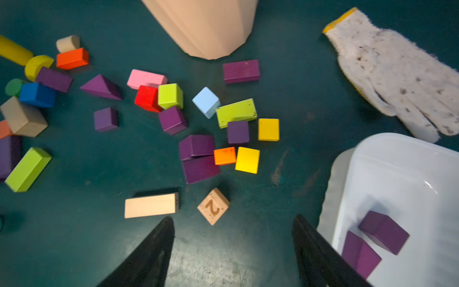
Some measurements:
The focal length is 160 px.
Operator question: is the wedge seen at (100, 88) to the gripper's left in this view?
Yes

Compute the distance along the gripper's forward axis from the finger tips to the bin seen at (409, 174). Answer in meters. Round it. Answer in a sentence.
The bin seen at (409, 174) lies ahead of the gripper tips, along the gripper axis, by 0.12m.

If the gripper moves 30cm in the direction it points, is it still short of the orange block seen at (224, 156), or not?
No

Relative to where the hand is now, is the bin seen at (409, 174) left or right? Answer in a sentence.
Compared with the jaws, the bin seen at (409, 174) is off to the right.

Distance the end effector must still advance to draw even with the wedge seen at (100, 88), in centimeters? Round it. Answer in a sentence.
Depth-wise, along the approach, the wedge seen at (100, 88) lies in front of the fingers by 20cm.

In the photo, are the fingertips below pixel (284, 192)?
Yes.

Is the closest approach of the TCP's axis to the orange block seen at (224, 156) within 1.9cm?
No

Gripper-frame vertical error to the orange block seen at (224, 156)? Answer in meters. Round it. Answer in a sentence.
For the arm to point straight at the orange block seen at (224, 156), its up/down shift in gripper coordinates is 0.04m down.

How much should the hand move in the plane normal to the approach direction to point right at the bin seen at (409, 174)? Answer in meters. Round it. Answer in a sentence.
The alignment correction needed for the bin seen at (409, 174) in gripper coordinates is 0.25m right and 0.06m down.

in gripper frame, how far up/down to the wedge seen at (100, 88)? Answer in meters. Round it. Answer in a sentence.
For the arm to point straight at the wedge seen at (100, 88), its up/down shift in the gripper's own frame is 0.03m up.

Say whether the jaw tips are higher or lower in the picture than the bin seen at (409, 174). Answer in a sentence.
The jaw tips are lower in the picture.

